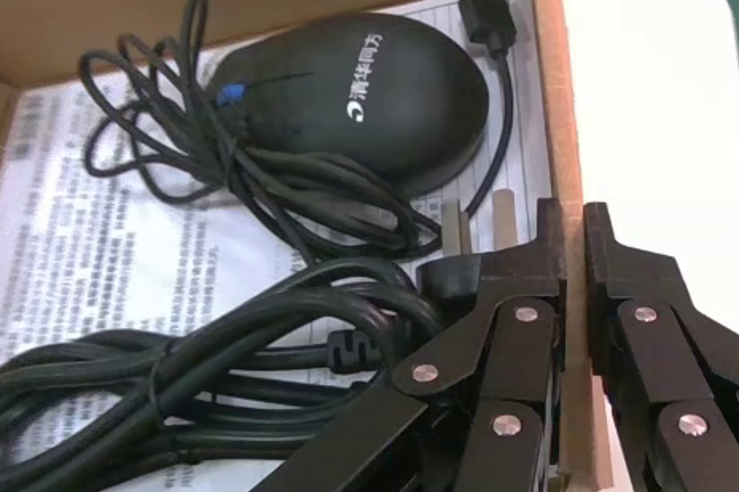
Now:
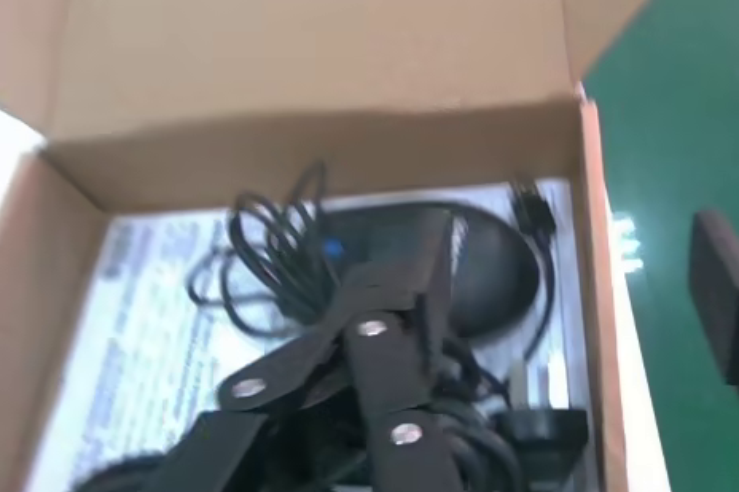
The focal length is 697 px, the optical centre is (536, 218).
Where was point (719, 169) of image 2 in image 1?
out of view
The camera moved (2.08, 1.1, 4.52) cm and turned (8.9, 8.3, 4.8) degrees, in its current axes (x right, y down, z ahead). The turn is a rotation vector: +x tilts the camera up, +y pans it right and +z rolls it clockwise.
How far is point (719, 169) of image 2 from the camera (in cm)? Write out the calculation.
Same point in image 1: out of view, so can't triangulate
Estimated depth ≈ 115.0 cm
